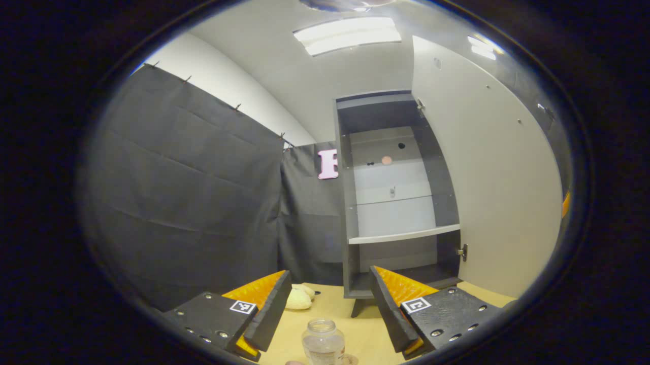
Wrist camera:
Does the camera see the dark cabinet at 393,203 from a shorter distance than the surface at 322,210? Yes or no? Yes
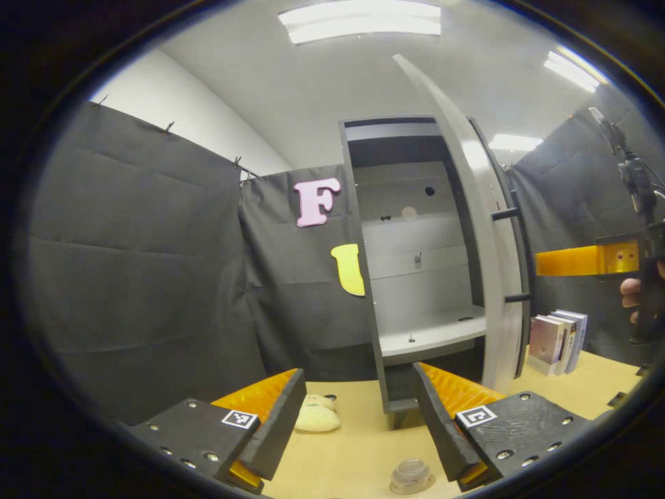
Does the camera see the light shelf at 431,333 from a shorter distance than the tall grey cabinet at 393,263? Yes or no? Yes
